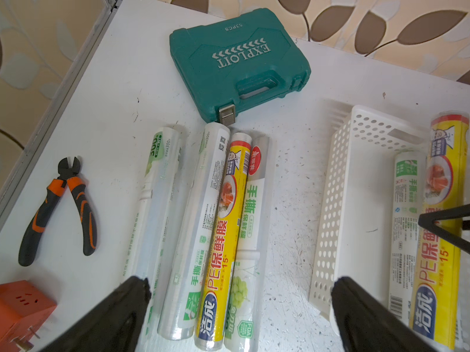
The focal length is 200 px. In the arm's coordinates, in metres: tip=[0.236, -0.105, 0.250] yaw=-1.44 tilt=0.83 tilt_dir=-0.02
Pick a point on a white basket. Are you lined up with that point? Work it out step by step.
White basket: pixel (330, 198)
Spot straight below the gripper: (217, 263)
Gap right in the picture: about 0.193 m
Gap up in the picture: about 0.096 m
Picture right, in the arm's axes = (cos(yaw), sin(yaw)) = (cos(-1.44), sin(-1.44)) = (0.130, -0.991)
Picture up, in the arm's axes = (-sin(yaw), cos(yaw)) = (0.991, 0.130)
Move = gap right * picture right + gap up * picture up = 0.193 * (0.130, -0.991) + 0.096 * (0.991, 0.130) = (0.120, -0.179) m
New position = tip + move = (0.236, -0.105) + (0.120, -0.179) = (0.356, -0.284) m
Length of the move = sqrt(0.120^2 + (-0.179)^2) = 0.216 m
Lined up (within 0.02 m)? 0.216 >= 0.02, so no
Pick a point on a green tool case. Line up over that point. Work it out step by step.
Green tool case: pixel (240, 61)
Spot straight below the gripper: (217, 263)
Gap right in the picture: about 0.032 m
Gap up in the picture: about 0.343 m
Picture right, in the arm's axes = (cos(yaw), sin(yaw)) = (cos(-1.44), sin(-1.44)) = (0.130, -0.991)
Picture up, in the arm's axes = (-sin(yaw), cos(yaw)) = (0.991, 0.130)
Move = gap right * picture right + gap up * picture up = 0.032 * (0.130, -0.991) + 0.343 * (0.991, 0.130) = (0.344, 0.013) m
New position = tip + move = (0.236, -0.105) + (0.344, 0.013) = (0.580, -0.092) m
Length of the move = sqrt(0.344^2 + 0.013^2) = 0.344 m
Already lined up (within 0.02 m)? 0.344 >= 0.02, so no
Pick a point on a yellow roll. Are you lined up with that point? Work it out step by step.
Yellow roll: pixel (450, 176)
Spot straight below the gripper: (217, 263)
Gap right in the picture: about 0.287 m
Gap up in the picture: about 0.097 m
Picture right, in the arm's axes = (cos(yaw), sin(yaw)) = (cos(-1.44), sin(-1.44)) = (0.130, -0.991)
Picture up, in the arm's axes = (-sin(yaw), cos(yaw)) = (0.991, 0.130)
Move = gap right * picture right + gap up * picture up = 0.287 * (0.130, -0.991) + 0.097 * (0.991, 0.130) = (0.133, -0.272) m
New position = tip + move = (0.236, -0.105) + (0.133, -0.272) = (0.369, -0.377) m
Length of the move = sqrt(0.133^2 + (-0.272)^2) = 0.303 m
Lined up (within 0.02 m)? 0.303 >= 0.02, so no
